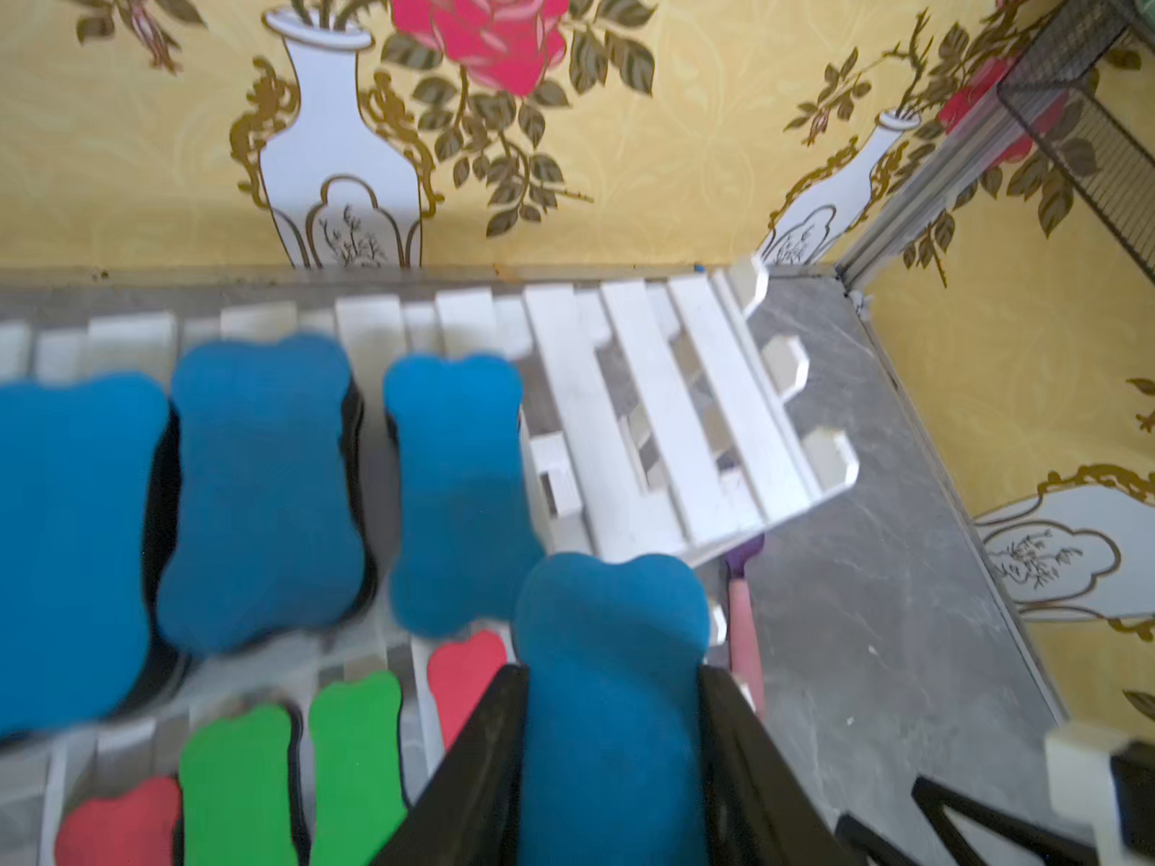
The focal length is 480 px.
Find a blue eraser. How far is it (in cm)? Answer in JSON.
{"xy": [473, 548], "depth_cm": 11.8}
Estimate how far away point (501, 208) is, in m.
0.50
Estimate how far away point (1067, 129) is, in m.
0.49
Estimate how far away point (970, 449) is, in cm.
61.9
